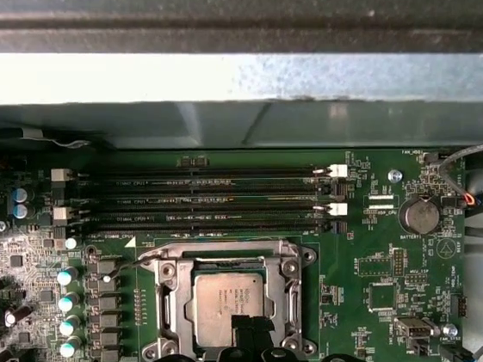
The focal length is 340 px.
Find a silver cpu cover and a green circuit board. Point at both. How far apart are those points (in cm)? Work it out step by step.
Silver cpu cover: at (201, 289), depth ~ 19.1 cm
Green circuit board: at (376, 273), depth ~ 20.2 cm
Gap across the image ~ 10.4 cm
Depth gap = 20.2 - 19.1 = 1.1 cm
Distance = sqrt(gap across the image**2 + depth gap**2) = sqrt(10.4**2 + 1.1**2) = 10.5 cm
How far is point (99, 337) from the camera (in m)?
0.197
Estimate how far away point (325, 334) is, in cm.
20.3
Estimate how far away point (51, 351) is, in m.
0.197
